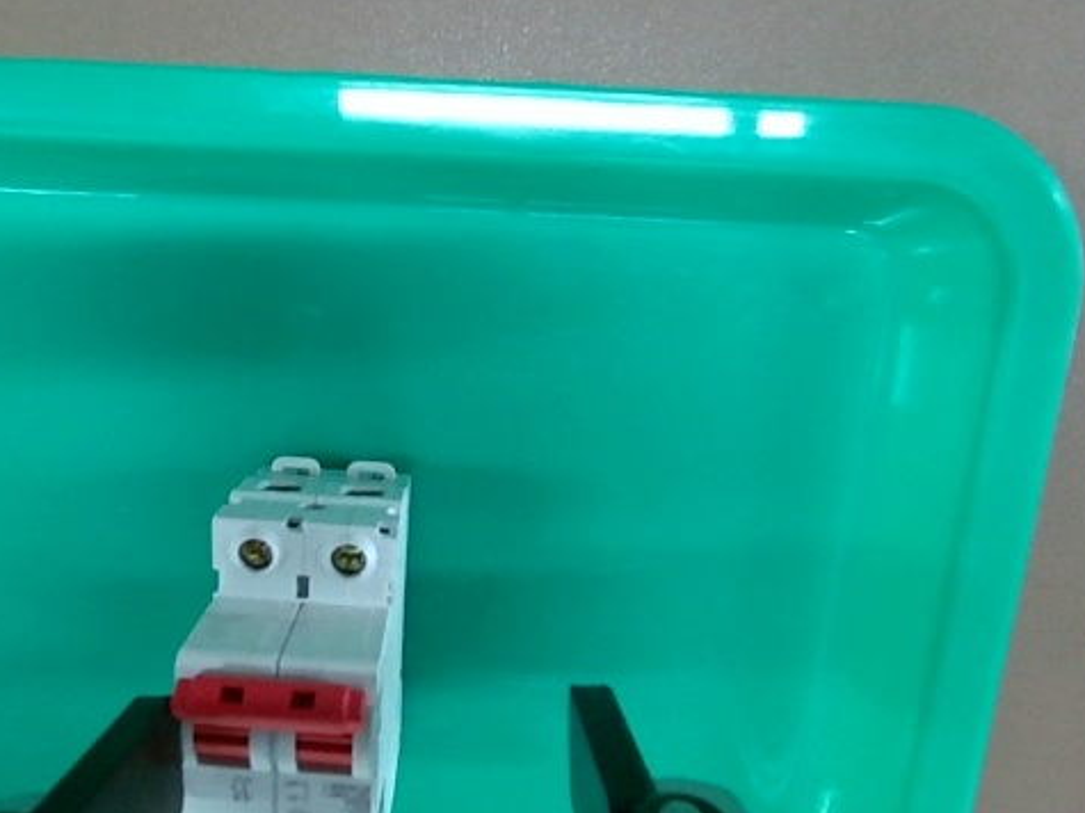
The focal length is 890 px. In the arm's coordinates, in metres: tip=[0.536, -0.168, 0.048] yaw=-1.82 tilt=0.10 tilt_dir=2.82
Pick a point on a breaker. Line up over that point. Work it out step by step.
Breaker: at (295, 672)
Where the gripper would land: (371, 720)
Offset right in the picture: about -0.012 m
Offset up in the picture: about 0.015 m
Picture right, in the arm's axes = (cos(yaw), sin(yaw)) = (cos(-1.82), sin(-1.82)) = (-0.247, -0.969)
Picture up, in the arm's axes = (-sin(yaw), cos(yaw)) = (0.969, -0.247)
Move = offset right * picture right + offset up * picture up = -0.012 * (-0.247, -0.969) + 0.015 * (0.969, -0.247) = (0.017, 0.008) m
Target = tip + move = (0.536, -0.168) + (0.017, 0.008) = (0.553, -0.160) m
Length of the move = sqrt(0.017^2 + 0.008^2) = 0.019 m
Lined up to begin with (within 0.02 m)? 0.019 < 0.02, so yes
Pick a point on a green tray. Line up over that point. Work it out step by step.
Green tray: at (791, 444)
Where the gripper would land: (371, 720)
Offset right in the picture: about 0.097 m
Offset up in the picture: about 0.038 m
Picture right, in the arm's axes = (cos(yaw), sin(yaw)) = (cos(-1.82), sin(-1.82)) = (-0.247, -0.969)
Picture up, in the arm's axes = (-sin(yaw), cos(yaw)) = (0.969, -0.247)
Move = offset right * picture right + offset up * picture up = 0.097 * (-0.247, -0.969) + 0.038 * (0.969, -0.247) = (0.013, -0.103) m
Target = tip + move = (0.536, -0.168) + (0.013, -0.103) = (0.549, -0.271) m
Length of the move = sqrt(0.013^2 + (-0.103)^2) = 0.104 m
Lined up to begin with (within 0.02 m)? 0.104 >= 0.02, so no
